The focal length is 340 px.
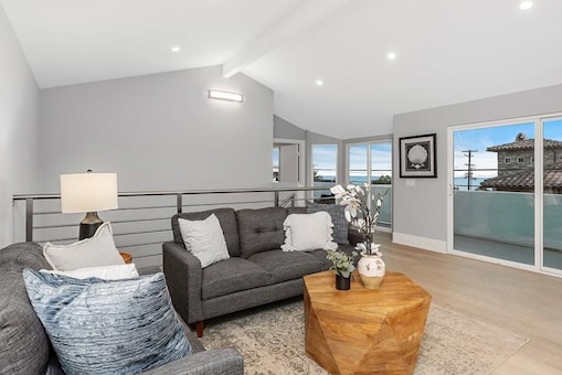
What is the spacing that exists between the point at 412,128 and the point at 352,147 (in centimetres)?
210

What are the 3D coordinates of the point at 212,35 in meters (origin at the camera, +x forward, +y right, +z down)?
(3.76, -0.73, -1.65)

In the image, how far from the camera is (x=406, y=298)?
6.60 feet

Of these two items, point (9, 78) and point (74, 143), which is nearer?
point (9, 78)

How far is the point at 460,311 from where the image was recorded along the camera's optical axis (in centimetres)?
289

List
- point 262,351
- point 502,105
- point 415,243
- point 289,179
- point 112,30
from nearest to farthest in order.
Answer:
point 262,351 → point 112,30 → point 502,105 → point 415,243 → point 289,179

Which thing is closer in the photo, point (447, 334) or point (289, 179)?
point (447, 334)

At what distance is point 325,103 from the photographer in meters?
5.88

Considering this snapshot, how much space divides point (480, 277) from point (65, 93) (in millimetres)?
5385

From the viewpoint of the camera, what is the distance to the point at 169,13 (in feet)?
9.65

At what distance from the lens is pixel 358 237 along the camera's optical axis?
360cm

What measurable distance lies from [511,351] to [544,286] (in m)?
1.75

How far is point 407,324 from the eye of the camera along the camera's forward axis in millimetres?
1927

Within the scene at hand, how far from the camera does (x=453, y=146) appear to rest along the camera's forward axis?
4834mm

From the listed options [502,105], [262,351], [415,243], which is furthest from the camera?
[415,243]

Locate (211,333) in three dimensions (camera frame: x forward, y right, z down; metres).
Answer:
(2.64, -0.51, 1.09)

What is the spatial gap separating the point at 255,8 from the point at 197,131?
8.22ft

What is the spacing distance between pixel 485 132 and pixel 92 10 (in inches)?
181

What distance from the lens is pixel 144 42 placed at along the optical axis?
140 inches

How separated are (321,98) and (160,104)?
99.6 inches

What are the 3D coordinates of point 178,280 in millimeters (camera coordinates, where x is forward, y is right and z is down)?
(2698, -768, 704)

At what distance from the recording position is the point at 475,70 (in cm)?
381

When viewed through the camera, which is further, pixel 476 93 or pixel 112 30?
pixel 476 93
